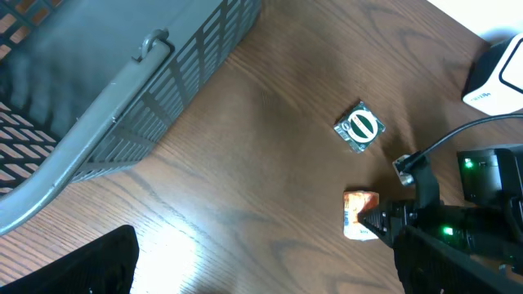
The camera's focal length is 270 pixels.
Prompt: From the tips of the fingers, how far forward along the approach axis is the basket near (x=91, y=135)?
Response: approx. 0.077 m

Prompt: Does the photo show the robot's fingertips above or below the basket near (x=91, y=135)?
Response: below

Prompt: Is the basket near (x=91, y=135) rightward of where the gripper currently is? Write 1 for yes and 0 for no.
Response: 0

